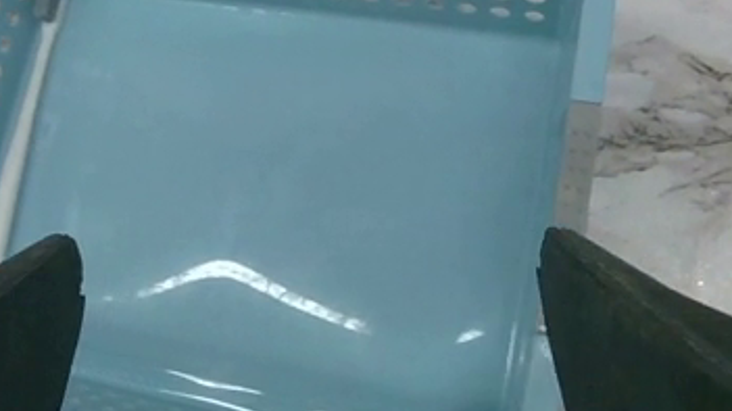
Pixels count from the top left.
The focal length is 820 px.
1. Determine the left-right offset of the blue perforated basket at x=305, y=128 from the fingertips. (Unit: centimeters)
left 1.0
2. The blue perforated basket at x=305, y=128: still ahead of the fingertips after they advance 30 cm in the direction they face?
No
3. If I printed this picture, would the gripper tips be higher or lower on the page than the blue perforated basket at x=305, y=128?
Lower
